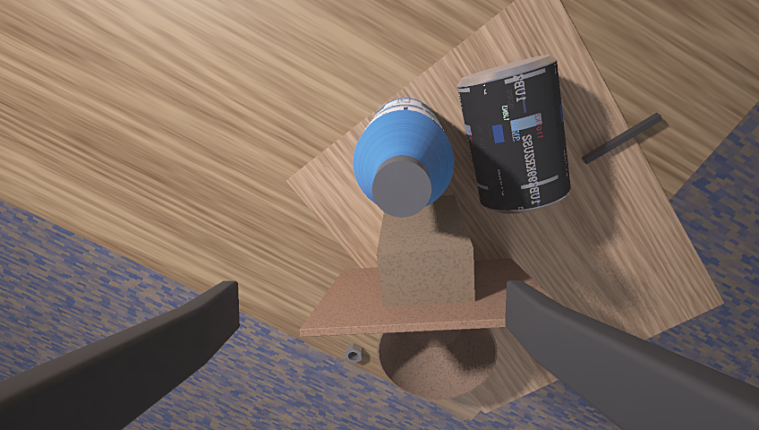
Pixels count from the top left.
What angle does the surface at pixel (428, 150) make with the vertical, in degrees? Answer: roughly 29 degrees
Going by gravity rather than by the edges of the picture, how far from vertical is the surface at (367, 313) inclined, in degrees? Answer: roughly 14 degrees
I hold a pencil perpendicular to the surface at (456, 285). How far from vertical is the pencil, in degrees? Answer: roughly 0 degrees
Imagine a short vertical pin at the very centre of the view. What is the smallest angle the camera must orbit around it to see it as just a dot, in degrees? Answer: roughly 22 degrees
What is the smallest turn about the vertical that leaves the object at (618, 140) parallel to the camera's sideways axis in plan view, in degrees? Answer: roughly 36 degrees
